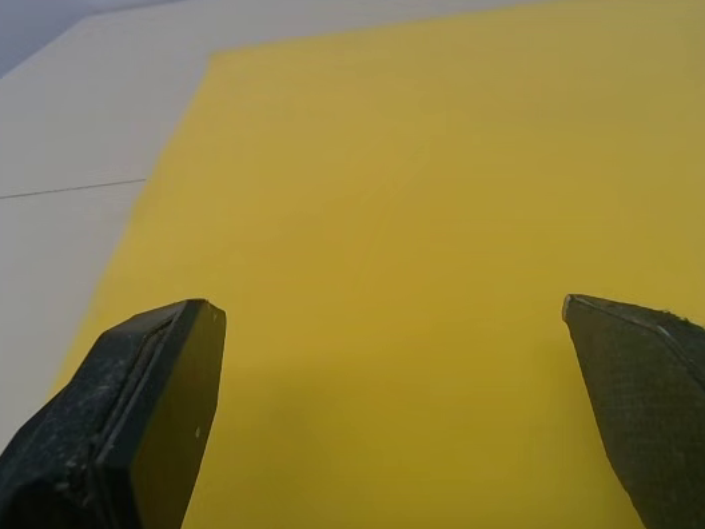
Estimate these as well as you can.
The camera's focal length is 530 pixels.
[INFO] d_depth(pixel (172, 115), pixel (218, 325)): 18.0 cm
[INFO] range to pixel (199, 438): 8.2 cm
[INFO] spatial distance pixel (612, 402) to pixel (118, 197): 20.1 cm
[INFO] pixel (612, 402) depth: 8.3 cm
